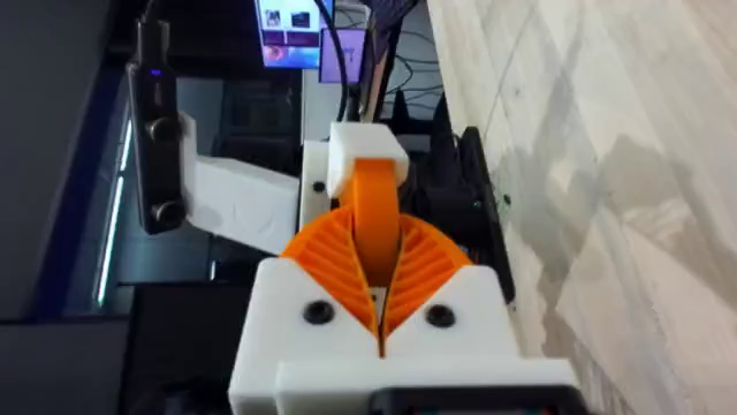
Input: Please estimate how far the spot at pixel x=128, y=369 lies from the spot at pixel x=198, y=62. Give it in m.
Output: 2.19
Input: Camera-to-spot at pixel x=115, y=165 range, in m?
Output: 2.43
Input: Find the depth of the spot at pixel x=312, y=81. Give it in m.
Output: 2.74
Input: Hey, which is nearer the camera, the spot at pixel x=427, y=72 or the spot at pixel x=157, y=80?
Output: spot at pixel x=157, y=80
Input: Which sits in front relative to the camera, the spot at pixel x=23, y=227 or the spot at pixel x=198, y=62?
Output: spot at pixel x=23, y=227
